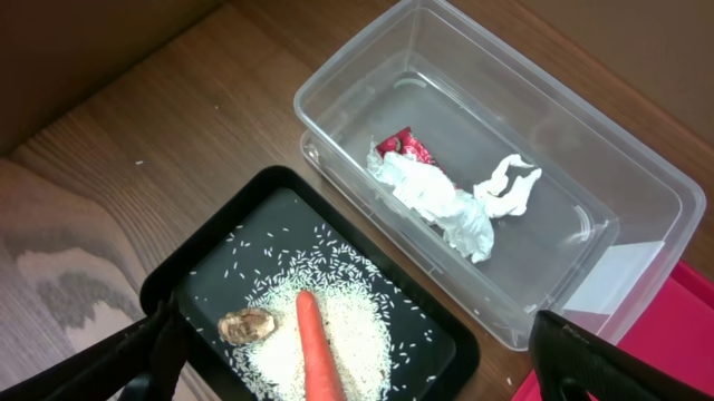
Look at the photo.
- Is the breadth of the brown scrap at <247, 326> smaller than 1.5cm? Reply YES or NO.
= NO
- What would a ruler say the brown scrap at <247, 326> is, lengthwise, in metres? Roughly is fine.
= 0.05
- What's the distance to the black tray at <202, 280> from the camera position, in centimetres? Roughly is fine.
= 37
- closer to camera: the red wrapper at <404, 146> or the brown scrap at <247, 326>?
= brown scrap
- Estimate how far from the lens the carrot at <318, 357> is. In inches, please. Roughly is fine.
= 13
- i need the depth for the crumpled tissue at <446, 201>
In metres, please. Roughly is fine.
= 0.33
